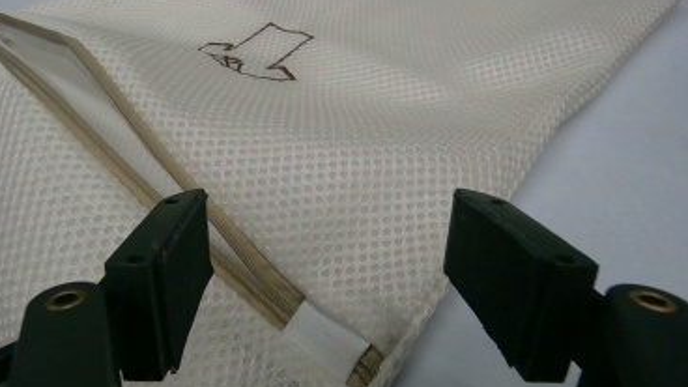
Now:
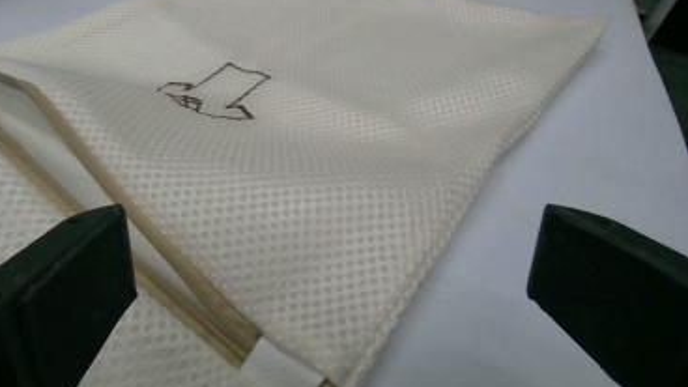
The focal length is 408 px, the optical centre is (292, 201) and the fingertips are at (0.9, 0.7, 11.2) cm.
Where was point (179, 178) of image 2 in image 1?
[222, 137]
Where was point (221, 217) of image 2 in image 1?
[265, 178]
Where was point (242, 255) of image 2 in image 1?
[286, 217]
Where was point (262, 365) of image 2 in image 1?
[305, 329]
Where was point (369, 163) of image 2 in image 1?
[419, 126]
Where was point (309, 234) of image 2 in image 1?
[356, 198]
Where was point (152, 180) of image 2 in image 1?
[195, 138]
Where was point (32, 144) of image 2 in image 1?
[76, 100]
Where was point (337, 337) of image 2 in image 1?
[383, 304]
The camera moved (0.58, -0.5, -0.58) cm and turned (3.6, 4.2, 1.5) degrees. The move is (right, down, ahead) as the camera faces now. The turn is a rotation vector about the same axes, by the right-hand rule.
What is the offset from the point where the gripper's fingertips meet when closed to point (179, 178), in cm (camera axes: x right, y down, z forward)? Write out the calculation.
Match in image 1: (222, 137)
Lens distortion: small, but there's too little parallax to triangulate reliably
Depth by eye: about 16.0 cm
Right of the camera = (x - centre x) * depth / focal length = (179 - 292) * 16.0 / 408 = -4.4 cm
Down from the camera = (y - centre y) * depth / focal length = (178 - 201) * 16.0 / 408 = -0.9 cm
Offset = (right, down, depth) - fingertips = (-4.4, -0.9, 16.0) - (0.9, 0.7, 11.2) = (-5.3, -1.6, 4.8) cm
Between the fingers? no
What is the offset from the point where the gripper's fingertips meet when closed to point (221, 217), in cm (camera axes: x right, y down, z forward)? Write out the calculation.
Match in image 1: (265, 178)
Lens distortion: small
Corrected for the turn = (265, 178) rotated by (-3.6, -4.2, -1.5) degrees = (235, 205)
Disparity in x = 235 - 221 = 14 px
Pixels from centre = 235 - 292 = -57 px
Depth = (focal length * move right - pixels from centre * move ahead) / disparity = (408 * 0.58 - (-57) * (-0.58)) / 14 = (236.64 - 33.06) / 14 = 203.58 / 14 = 14.5 cm
Right of the camera = (x - centre x) * depth / focal length = (221 - 292) * 14.5 / 408 = -2.5 cm
Down from the camera = (y - centre y) * depth / focal length = (217 - 201) * 14.5 / 408 = 0.6 cm
Offset = (right, down, depth) - fingertips = (-2.5, 0.6, 14.5) - (0.9, 0.7, 11.2) = (-3.4, -0.1, 3.3) cm
Between the fingers? no
